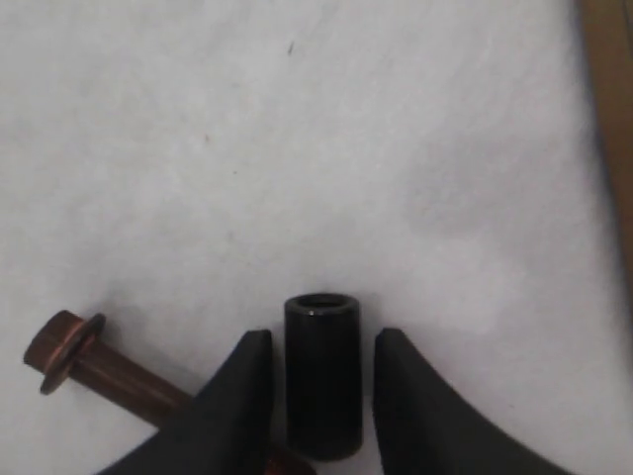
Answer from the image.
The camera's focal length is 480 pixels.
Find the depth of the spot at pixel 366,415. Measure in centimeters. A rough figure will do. 12cm.
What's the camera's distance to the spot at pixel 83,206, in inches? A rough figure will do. 5in.
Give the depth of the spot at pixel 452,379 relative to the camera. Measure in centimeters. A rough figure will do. 12cm.
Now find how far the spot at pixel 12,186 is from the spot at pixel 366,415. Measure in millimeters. 105mm.
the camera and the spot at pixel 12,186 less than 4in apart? No.
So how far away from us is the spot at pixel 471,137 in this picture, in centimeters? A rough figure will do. 12cm.
